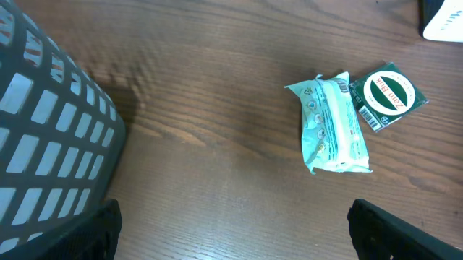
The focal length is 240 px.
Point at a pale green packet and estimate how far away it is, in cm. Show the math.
Pixel: (335, 152)
Endpoints: (316, 77), (339, 172)
Span in pixels = sqrt((339 - 316)**2 + (172 - 77)**2) = 98 px
Actual span ~ 11.1 cm
Distance from the camera = focal length * actual span / span in pixels = 240 * 11.1 / 98 = 27.2 cm
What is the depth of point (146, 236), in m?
0.275
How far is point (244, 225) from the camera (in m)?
0.269
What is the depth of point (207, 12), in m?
0.360
